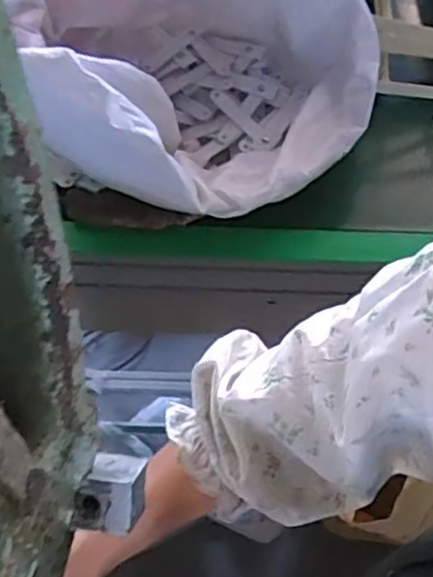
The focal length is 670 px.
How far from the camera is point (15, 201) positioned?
0.174 m

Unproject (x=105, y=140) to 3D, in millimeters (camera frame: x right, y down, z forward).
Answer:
(-95, -128, 622)

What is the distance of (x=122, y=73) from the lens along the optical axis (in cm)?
64.3

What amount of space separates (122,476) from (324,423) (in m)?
0.148

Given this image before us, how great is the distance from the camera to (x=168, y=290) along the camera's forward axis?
80.6 cm

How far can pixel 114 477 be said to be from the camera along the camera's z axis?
22.6cm

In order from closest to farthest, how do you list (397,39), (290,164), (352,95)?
(290,164), (352,95), (397,39)

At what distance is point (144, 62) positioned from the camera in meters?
0.838

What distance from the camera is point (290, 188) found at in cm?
68.4

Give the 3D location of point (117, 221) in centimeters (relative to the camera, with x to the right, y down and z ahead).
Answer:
(-10.3, -7.0, 75.1)

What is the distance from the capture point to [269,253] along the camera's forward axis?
28.68 inches

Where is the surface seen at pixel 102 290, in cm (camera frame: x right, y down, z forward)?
(-13.2, 0.5, 82.1)

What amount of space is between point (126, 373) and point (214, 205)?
0.856 meters

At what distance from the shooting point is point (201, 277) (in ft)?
2.509

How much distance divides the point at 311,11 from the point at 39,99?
33.8 cm

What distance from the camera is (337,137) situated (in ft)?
2.361

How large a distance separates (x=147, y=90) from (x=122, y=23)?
0.132m

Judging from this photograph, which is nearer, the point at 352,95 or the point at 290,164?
the point at 290,164

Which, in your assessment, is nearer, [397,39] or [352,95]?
[352,95]

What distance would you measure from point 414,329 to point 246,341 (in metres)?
0.158

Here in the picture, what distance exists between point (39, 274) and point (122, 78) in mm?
492

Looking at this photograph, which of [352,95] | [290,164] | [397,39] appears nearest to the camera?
[290,164]
